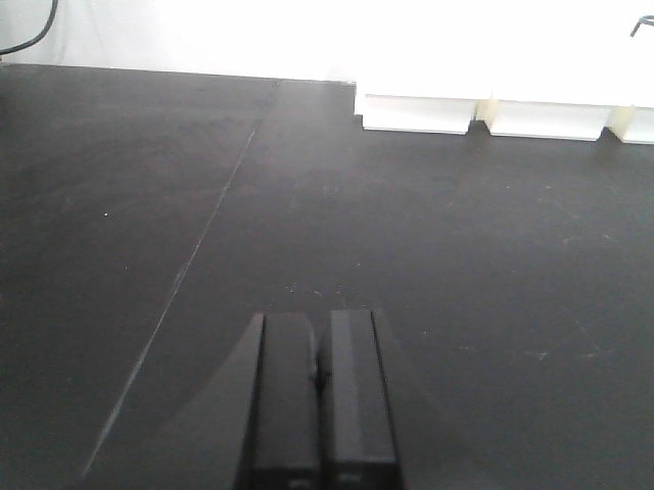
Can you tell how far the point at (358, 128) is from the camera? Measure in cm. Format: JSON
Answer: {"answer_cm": 64.0}
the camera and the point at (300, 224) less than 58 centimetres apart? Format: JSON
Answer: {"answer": true}
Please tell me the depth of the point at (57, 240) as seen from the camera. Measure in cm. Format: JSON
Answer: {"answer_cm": 41.3}
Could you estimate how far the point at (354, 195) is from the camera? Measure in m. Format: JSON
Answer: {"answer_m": 0.491}
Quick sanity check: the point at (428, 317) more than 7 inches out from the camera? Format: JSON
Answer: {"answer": true}
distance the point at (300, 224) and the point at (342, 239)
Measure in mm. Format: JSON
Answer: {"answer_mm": 43}
